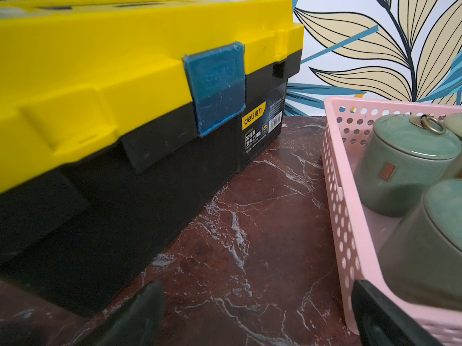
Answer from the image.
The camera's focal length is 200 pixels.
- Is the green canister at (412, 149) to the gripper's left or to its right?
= right
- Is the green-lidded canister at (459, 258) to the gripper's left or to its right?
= right
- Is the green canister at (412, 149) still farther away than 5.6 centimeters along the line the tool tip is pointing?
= yes
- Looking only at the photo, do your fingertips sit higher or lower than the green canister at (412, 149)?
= lower
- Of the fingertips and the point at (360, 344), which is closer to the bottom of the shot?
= the point at (360, 344)
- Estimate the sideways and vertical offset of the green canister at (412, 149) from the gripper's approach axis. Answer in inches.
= 5.8 right; 0.9 up
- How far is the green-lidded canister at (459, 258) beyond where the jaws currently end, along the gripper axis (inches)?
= 0.9
